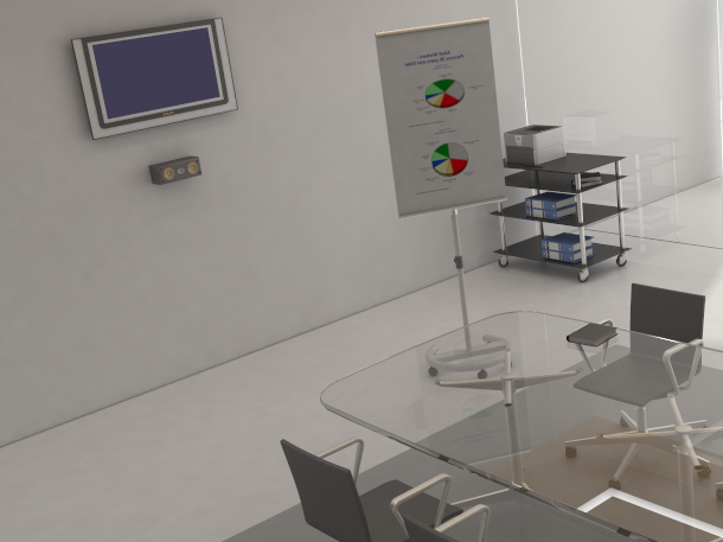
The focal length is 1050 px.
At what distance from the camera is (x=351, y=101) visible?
7591 mm

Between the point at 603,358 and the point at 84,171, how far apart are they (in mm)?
3501

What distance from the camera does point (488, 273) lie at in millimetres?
8399

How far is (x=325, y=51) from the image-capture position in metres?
7.40

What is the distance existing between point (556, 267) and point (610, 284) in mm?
671

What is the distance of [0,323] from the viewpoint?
6.29m

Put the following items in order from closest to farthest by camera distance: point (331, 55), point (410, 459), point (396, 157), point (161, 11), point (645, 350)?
point (645, 350) → point (410, 459) → point (396, 157) → point (161, 11) → point (331, 55)

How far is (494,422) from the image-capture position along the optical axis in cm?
402

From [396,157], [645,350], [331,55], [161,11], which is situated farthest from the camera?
[331,55]

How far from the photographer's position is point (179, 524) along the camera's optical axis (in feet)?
16.8

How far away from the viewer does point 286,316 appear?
24.6 ft

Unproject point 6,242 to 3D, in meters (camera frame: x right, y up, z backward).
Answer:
(-2.05, 0.16, -6.24)

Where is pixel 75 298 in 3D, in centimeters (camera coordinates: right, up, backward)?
(-174, -17, -654)

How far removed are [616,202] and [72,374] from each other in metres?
4.24

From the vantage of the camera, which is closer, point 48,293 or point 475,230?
point 48,293

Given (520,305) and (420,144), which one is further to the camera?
(520,305)

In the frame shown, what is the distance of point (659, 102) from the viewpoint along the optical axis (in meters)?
7.57

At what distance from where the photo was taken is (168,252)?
6.88 meters

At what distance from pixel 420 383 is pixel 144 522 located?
167 centimetres

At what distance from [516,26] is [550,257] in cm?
193

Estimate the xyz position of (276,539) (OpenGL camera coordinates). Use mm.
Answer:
(-389, -1235, -4846)

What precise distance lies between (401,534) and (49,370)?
3.33m

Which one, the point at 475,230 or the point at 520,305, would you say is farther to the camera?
the point at 475,230
